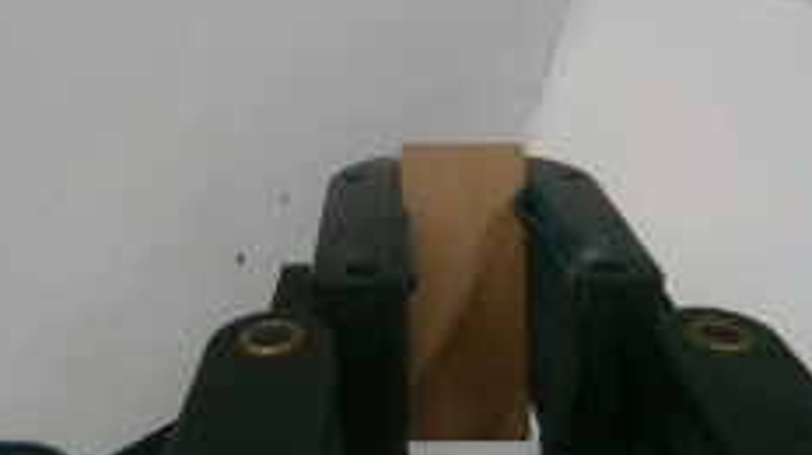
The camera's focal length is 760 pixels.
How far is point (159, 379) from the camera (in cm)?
17.3
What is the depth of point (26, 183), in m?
0.19
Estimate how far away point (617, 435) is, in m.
0.09
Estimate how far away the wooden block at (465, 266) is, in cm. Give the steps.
Physical size ≈ 4.0 cm
Edges: (463, 144), (468, 438)
Size in pixels = √((468 − 463)² + (438 − 144)²) = 294 px
Distance = focal length × physical size / size in pixels = 760 × 4.0 / 294 = 10.3 cm
